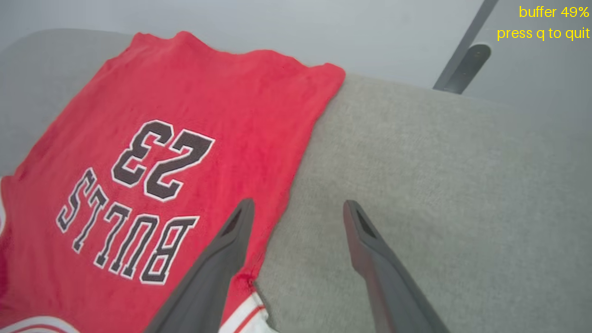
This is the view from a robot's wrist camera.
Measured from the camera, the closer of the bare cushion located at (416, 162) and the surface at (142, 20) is the bare cushion located at (416, 162).
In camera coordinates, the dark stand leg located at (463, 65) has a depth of 46 centimetres.
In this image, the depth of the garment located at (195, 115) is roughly 27 centimetres.
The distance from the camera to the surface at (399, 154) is 24 centimetres.
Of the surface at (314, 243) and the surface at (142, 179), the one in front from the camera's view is the surface at (314, 243).
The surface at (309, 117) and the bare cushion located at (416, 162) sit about 12 centimetres from each other.
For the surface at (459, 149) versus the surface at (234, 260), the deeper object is the surface at (459, 149).
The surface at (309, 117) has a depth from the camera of 26 centimetres.
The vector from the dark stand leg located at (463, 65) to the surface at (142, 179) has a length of 60 centimetres.
